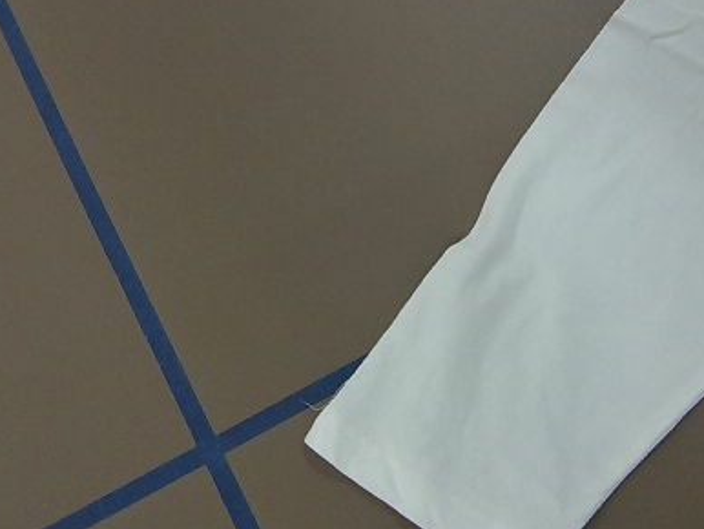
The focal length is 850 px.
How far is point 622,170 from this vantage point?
17.98 inches

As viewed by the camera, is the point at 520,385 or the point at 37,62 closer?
the point at 520,385

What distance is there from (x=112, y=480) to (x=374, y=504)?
12.7cm

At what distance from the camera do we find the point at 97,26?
0.490 metres

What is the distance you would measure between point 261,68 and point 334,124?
5.5 centimetres

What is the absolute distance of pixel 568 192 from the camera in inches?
17.86

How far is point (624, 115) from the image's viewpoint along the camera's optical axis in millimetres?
467

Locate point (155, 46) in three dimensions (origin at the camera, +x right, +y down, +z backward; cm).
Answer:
(-11.2, -12.5, -48.6)

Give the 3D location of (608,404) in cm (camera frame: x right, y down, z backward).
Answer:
(12.7, 6.9, -42.0)

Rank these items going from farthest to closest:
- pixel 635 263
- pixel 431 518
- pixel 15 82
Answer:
pixel 15 82, pixel 635 263, pixel 431 518

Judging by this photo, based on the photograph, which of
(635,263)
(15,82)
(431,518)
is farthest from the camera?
(15,82)

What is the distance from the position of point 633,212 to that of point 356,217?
148mm

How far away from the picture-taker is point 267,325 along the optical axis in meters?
0.436

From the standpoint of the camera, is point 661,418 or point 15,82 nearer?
point 661,418

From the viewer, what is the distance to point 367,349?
43.2cm

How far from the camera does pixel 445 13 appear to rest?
489 millimetres

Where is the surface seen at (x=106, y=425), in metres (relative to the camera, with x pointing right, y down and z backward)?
(-0.121, 0.080, -0.422)

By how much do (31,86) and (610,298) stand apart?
13.30 inches

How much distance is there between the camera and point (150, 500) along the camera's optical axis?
1.351 ft

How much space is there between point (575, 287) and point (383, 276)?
99 mm

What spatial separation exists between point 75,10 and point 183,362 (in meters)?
0.220

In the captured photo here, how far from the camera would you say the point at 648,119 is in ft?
1.529

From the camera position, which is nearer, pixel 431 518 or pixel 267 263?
pixel 431 518
